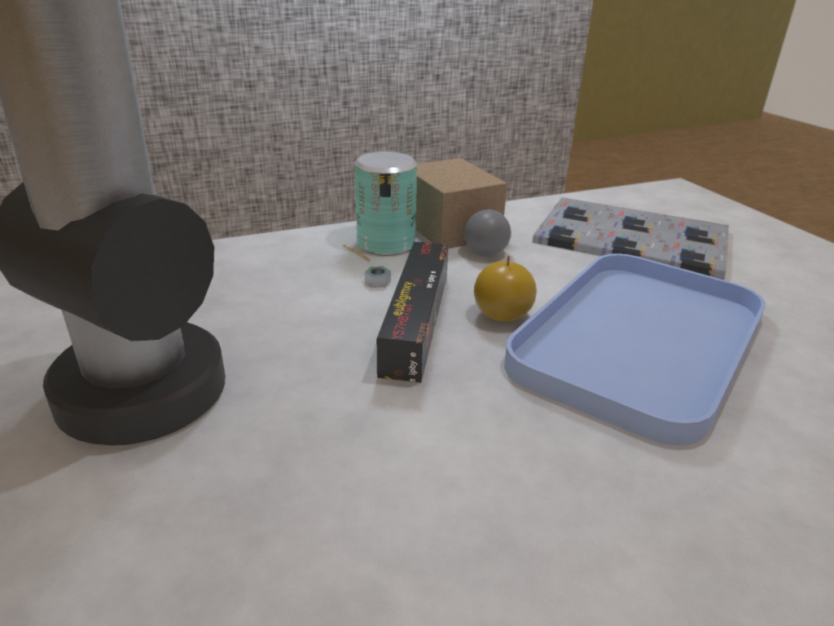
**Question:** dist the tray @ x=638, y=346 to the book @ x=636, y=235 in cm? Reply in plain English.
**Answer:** 25.8cm or so.

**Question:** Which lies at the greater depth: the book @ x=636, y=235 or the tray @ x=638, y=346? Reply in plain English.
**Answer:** The book.

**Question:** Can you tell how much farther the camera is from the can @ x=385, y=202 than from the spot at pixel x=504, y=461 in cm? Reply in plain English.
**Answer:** Roughly 26.1cm farther from the camera.

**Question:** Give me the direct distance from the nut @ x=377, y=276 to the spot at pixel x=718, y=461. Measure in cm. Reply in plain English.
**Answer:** I get 37.9cm.

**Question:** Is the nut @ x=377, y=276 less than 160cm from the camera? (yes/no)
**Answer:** Yes

